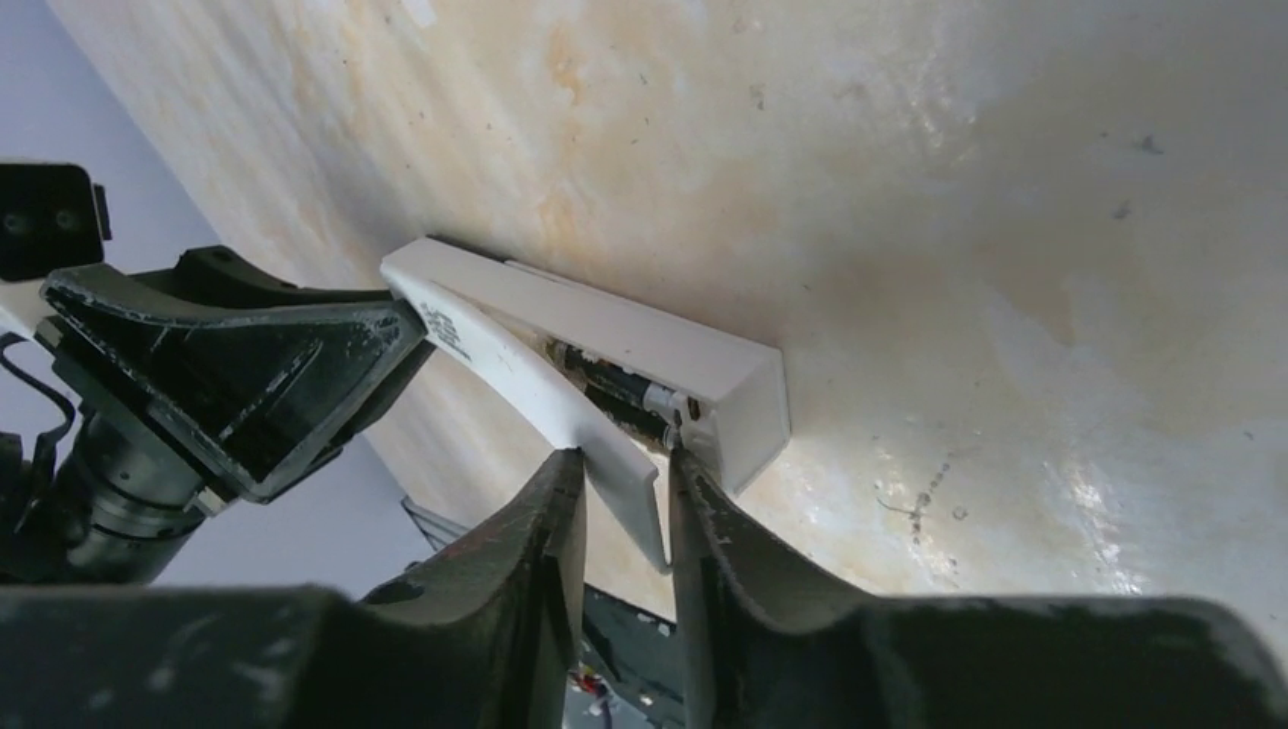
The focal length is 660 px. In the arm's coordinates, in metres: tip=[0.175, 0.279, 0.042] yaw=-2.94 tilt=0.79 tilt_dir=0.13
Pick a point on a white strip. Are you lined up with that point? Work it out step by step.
White strip: pixel (25, 307)
Going straight down, the gripper lands at: (627, 459)
Offset right in the picture ≈ -0.214 m
Offset up in the picture ≈ -0.034 m, ignoring height (the point only appears above the landing spot because of the viewpoint)
Picture right, in the arm's axes = (cos(yaw), sin(yaw)) = (cos(-2.94), sin(-2.94)) = (-0.980, -0.200)
Picture up, in the arm's axes = (-sin(yaw), cos(yaw)) = (0.200, -0.980)
Move = offset right · picture right + offset up · picture up = -0.214 · (-0.980, -0.200) + (-0.034) · (0.200, -0.980) = (0.203, 0.076) m
Target = tip + move = (0.175, 0.279) + (0.203, 0.076) = (0.378, 0.355) m
Length of the move = √(0.203² + 0.076²) = 0.217 m
Lined up (within 0.02 m)? 0.217 ≥ 0.02, so no
